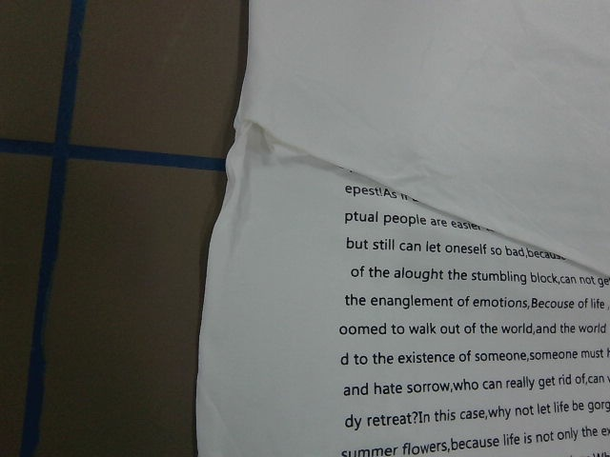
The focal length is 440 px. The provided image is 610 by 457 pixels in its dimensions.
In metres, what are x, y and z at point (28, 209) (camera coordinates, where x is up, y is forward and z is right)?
(0.014, 0.299, -0.187)

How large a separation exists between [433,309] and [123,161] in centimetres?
26.9

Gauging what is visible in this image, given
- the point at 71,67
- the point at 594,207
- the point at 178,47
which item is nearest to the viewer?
the point at 71,67

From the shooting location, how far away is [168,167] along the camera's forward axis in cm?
33.0

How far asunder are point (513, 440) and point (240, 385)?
0.765 feet

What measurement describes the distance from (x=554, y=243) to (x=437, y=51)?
0.685 ft

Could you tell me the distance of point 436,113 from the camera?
0.400 meters

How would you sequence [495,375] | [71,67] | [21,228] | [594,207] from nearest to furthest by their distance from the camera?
[21,228] → [71,67] → [495,375] → [594,207]

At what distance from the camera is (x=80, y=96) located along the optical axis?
32.1cm

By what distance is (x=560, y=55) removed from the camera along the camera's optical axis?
1.503ft

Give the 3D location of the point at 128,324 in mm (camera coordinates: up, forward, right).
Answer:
(-64, 304, -121)

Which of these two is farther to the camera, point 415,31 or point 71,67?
point 415,31

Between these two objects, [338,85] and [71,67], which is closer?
[71,67]

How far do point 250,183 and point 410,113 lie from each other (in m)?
0.159

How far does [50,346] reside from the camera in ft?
0.946

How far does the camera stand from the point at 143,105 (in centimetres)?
33.2

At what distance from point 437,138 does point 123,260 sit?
0.916 feet

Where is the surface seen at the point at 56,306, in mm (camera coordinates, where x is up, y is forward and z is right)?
(-50, 294, -165)

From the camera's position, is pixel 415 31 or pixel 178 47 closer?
pixel 178 47

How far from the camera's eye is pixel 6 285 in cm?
28.8

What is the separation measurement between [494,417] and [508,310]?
0.090 metres

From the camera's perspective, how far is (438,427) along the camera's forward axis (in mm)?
351

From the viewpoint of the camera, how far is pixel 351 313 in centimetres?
34.8
